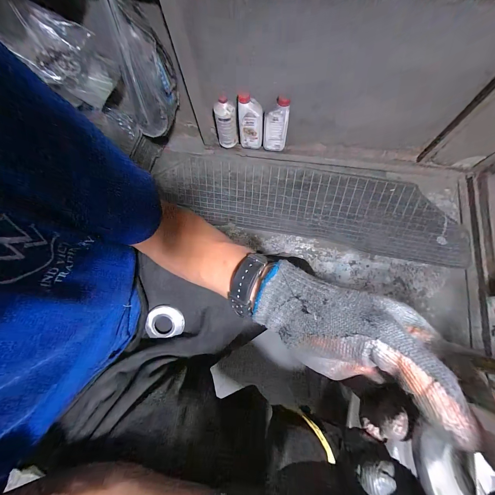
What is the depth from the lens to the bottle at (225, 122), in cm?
96.1
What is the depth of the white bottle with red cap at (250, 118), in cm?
96.3
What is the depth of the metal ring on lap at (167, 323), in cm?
40.1
